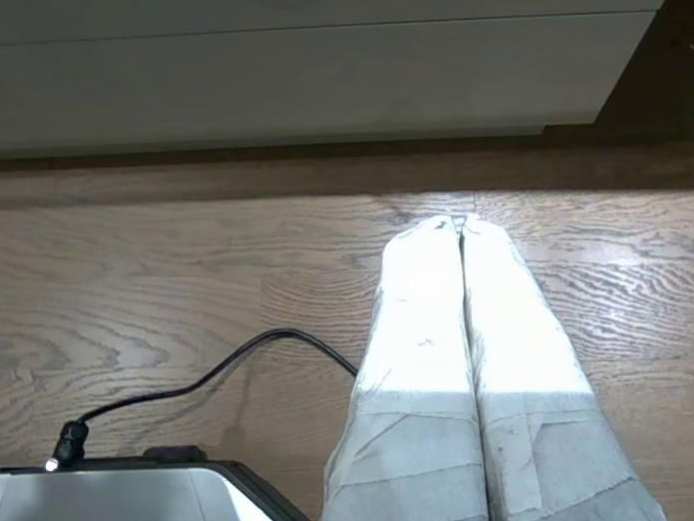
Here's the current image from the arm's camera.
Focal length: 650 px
Q1. What's the depth to the spot at pixel 567,12?
a: 57.3 cm
b: 83.9 cm
c: 39.1 cm
A1. a

Q2. What's the depth to the spot at pixel 197,56?
a: 41.7 cm
b: 66.1 cm
c: 26.3 cm
d: 104.6 cm
A2. b

Q3. What's the depth to the spot at pixel 688,309?
a: 82.9 cm
b: 12.2 cm
c: 23.1 cm
d: 43.8 cm
A3. a

Q4. What's the depth to the spot at pixel 437,116?
a: 79.4 cm
b: 160.6 cm
A4. a

Q5. What's the depth to the spot at pixel 250,396?
a: 57.9 cm
b: 88.9 cm
A5. b

